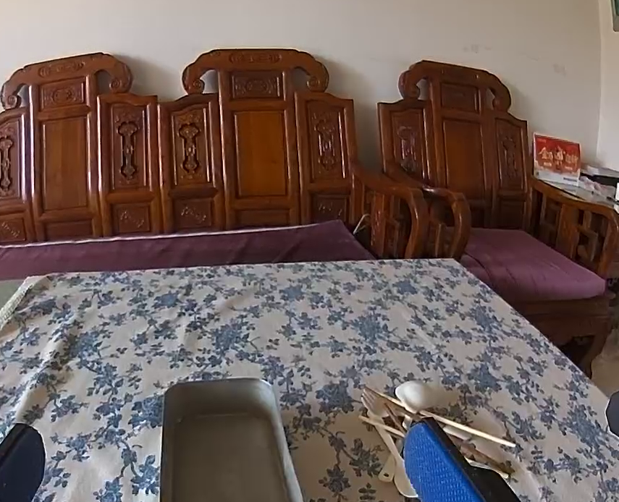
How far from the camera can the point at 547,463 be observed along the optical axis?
439 mm

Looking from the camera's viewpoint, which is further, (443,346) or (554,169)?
(554,169)

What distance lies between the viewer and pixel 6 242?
4.537 feet

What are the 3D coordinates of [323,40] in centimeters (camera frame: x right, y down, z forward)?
(8.3, -79.2, 155.4)

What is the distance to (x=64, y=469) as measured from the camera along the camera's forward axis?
0.382 meters

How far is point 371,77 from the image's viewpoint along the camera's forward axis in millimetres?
1628

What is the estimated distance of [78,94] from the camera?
137.8cm

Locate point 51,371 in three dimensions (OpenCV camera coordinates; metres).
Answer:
(-0.361, 0.167, 0.537)

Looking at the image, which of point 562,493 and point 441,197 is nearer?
point 562,493

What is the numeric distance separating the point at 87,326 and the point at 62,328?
0.146 feet

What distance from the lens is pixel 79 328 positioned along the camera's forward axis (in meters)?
0.657

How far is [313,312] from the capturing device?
0.763 metres

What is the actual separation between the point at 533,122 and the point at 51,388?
6.692ft

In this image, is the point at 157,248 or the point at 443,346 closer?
the point at 443,346

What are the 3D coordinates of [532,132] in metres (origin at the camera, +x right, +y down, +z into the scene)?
(1.027, -0.548, 1.797)

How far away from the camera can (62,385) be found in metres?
0.513

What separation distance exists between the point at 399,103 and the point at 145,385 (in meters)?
1.435

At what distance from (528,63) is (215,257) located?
1621 millimetres

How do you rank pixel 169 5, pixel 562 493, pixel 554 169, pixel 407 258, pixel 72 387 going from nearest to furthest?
1. pixel 562 493
2. pixel 72 387
3. pixel 407 258
4. pixel 169 5
5. pixel 554 169

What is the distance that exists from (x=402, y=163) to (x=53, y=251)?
1.293 m

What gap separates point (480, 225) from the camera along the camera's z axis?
5.666 feet

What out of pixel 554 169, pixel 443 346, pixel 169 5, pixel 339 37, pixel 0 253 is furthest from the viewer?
pixel 554 169

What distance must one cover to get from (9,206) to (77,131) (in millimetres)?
382
